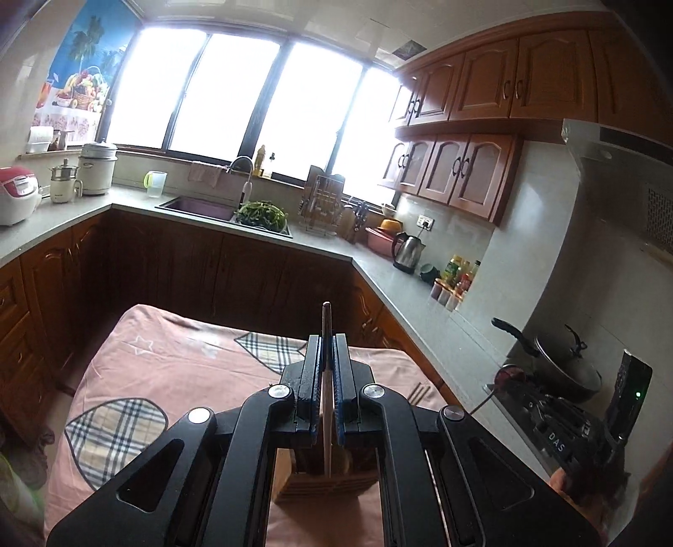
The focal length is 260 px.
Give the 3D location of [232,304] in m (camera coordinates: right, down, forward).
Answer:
(-0.530, 0.165, 1.445)

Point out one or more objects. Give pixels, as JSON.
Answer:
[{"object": "chopstick", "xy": [326, 319]}]

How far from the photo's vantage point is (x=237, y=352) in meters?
0.56

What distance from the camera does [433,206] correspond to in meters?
1.72

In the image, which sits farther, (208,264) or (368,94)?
(368,94)

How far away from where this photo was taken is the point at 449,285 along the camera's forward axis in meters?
1.24

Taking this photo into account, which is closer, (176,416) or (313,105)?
(176,416)

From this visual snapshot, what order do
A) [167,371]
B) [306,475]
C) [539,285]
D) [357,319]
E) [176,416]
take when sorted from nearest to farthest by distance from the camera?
[306,475], [176,416], [167,371], [539,285], [357,319]

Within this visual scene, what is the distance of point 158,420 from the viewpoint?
31.5 cm

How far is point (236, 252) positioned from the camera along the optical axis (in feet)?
4.34

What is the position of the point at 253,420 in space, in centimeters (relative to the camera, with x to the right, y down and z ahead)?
(-2.0, 4.0, 6.2)

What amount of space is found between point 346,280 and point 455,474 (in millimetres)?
1439

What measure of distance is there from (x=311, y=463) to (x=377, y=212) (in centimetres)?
201.1

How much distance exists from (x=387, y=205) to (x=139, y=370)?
2.05m

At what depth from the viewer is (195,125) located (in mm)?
1610

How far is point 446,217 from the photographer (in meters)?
1.57

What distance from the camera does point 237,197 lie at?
1.69 m

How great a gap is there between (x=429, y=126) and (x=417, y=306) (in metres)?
1.05
